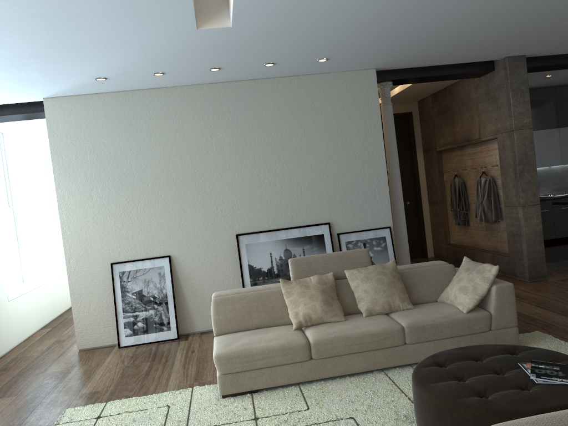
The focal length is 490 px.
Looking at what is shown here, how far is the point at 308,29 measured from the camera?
4.40 meters

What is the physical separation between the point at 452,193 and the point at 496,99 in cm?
209

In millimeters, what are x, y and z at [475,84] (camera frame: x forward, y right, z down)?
(7266, 2823, -1897)

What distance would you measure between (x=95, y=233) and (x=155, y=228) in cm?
69

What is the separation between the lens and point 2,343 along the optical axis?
6.06 m

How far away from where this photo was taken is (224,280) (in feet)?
19.8

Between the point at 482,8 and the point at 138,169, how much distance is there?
4.03 m

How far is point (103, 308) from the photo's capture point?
19.2ft

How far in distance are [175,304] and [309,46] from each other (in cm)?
330

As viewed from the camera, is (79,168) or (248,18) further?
(79,168)

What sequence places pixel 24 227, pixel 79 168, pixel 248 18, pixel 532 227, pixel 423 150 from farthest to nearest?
pixel 423 150 > pixel 24 227 > pixel 532 227 > pixel 79 168 > pixel 248 18

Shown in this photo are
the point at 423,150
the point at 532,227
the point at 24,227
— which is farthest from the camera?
the point at 423,150

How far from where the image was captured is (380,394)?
3.62 meters

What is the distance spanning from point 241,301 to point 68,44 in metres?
2.63

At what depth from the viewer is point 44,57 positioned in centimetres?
430

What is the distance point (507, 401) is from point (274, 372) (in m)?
1.86

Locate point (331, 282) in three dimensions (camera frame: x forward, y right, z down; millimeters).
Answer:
(4535, 442, 642)

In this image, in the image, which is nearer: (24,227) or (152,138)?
(152,138)

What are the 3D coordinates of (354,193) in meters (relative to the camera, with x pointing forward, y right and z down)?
(6.22, 0.89, -0.24)

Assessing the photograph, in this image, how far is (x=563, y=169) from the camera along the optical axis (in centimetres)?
990

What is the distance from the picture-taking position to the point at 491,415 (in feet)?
8.21

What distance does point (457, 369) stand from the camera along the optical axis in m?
3.06

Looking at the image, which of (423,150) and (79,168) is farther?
(423,150)
